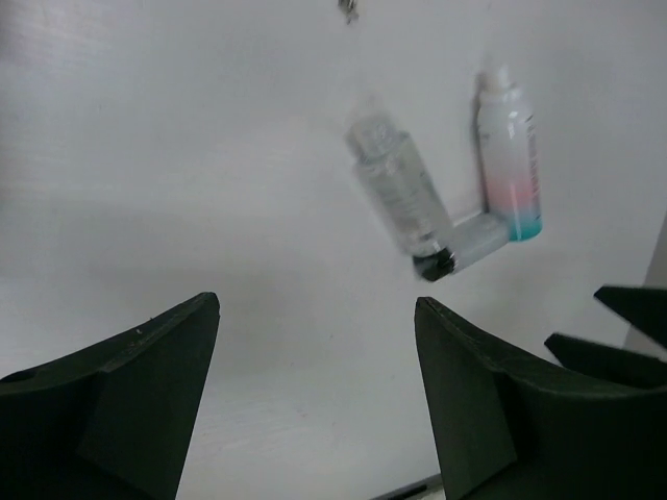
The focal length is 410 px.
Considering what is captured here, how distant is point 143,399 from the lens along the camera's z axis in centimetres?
9.2

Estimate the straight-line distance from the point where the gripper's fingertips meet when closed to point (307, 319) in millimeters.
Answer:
173

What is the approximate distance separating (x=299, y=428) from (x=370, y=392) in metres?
0.07

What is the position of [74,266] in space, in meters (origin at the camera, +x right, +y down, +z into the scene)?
(-0.143, 0.005, 0.227)

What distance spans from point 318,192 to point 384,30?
0.406 feet

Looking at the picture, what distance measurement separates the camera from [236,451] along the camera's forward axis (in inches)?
12.48

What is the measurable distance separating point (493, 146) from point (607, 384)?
1.006 ft

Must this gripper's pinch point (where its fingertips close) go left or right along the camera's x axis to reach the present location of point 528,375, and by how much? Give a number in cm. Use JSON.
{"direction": "right", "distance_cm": 4.3}

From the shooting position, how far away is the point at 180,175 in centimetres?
24.3

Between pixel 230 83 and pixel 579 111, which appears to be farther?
pixel 579 111

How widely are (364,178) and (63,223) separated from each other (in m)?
0.20

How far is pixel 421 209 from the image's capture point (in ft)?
0.99

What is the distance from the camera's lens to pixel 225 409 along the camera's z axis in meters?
0.30

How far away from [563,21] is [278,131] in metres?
0.31

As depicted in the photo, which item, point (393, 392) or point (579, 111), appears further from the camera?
point (579, 111)

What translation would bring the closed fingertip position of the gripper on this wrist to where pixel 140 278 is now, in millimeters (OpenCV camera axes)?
(-109, -3, 97)

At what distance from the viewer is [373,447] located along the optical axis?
40.1 centimetres

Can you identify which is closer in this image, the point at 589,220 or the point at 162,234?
the point at 162,234

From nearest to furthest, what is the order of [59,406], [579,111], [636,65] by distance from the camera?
[59,406], [579,111], [636,65]

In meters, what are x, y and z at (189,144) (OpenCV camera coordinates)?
(-0.083, -0.067, 0.241)

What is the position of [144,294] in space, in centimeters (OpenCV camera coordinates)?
(-11.4, 2.3, 25.0)

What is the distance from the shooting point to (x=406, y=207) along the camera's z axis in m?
0.30

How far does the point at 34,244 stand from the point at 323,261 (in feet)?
0.60

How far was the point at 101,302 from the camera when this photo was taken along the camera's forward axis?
0.24m

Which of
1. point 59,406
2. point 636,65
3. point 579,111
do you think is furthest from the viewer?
point 636,65

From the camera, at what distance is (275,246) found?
11.34 inches

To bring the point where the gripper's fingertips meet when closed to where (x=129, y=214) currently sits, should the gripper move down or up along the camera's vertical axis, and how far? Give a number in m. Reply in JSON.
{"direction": "up", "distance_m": 0.041}
